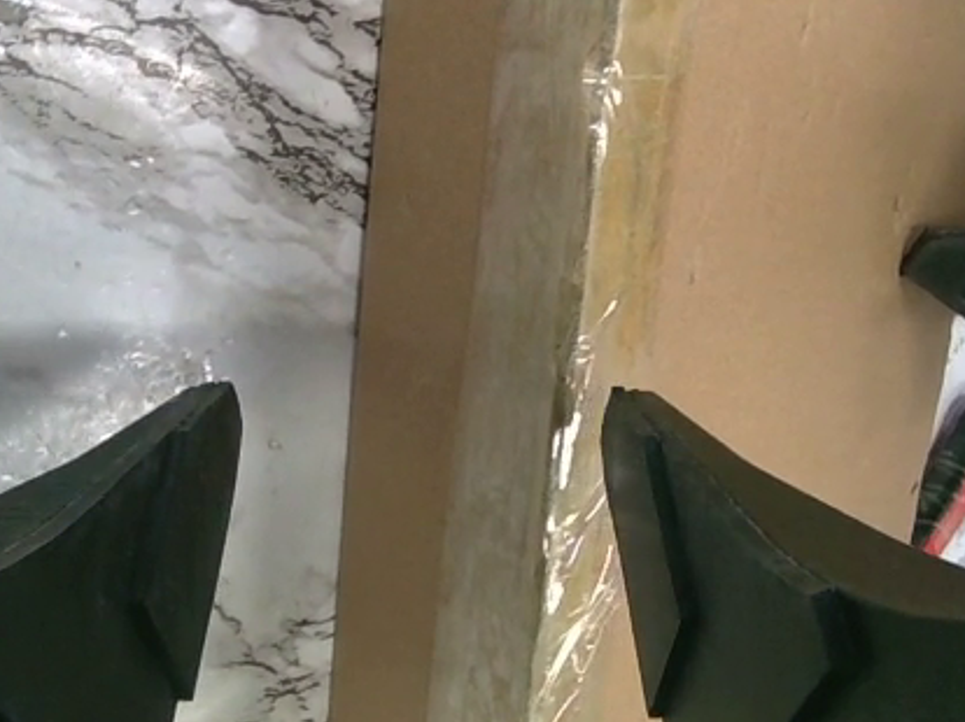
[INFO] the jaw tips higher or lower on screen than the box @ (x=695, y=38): lower
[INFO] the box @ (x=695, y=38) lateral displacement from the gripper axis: right by 48 mm
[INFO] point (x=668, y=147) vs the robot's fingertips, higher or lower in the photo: higher
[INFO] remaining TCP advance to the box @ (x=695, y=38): 57 mm
